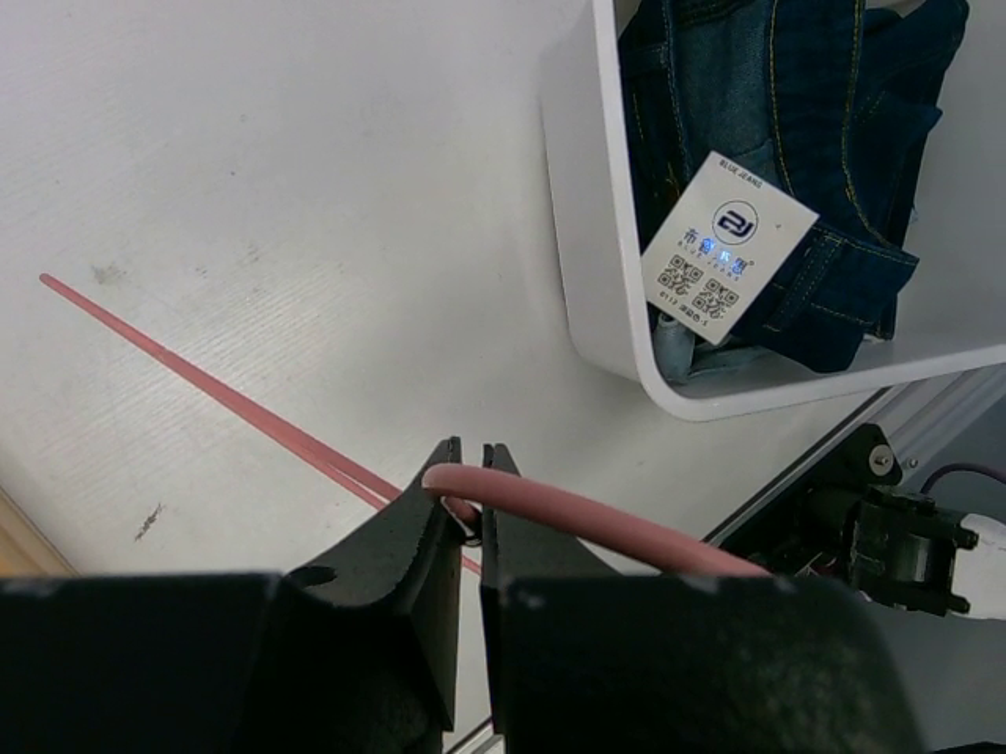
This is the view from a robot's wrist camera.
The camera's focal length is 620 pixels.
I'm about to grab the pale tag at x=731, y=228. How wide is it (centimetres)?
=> That'd be about 6.3 centimetres.
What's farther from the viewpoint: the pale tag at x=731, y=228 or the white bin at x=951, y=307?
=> The white bin.
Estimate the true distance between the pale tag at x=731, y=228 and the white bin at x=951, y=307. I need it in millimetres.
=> 294 millimetres
